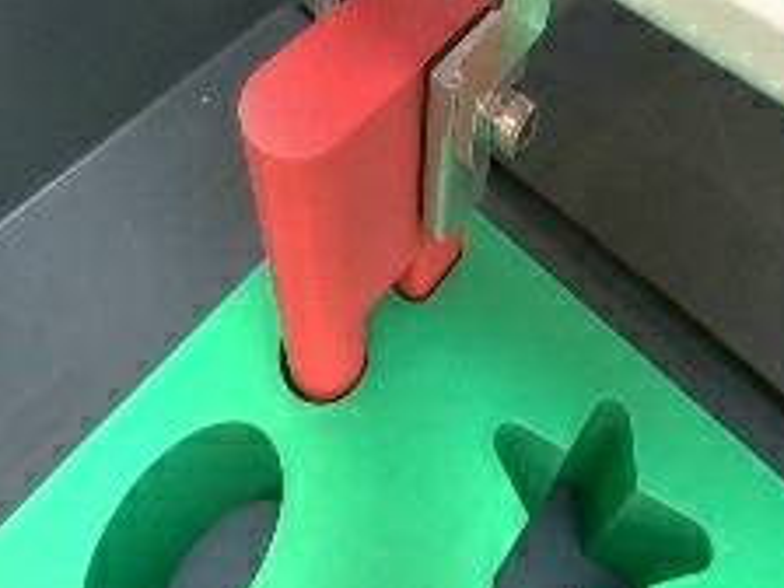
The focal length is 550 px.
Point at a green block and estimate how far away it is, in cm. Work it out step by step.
Position in the image: (404, 498)
Endpoints: (57, 472), (768, 472)
Size in the image = 768 - 57 = 711 px
Actual size ≈ 19.2 cm
Depth = focal length * actual size / size in the image = 550 * 19.2 / 711 = 14.9 cm
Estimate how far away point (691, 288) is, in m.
0.219
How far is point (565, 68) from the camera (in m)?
0.240
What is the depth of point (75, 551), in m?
0.137
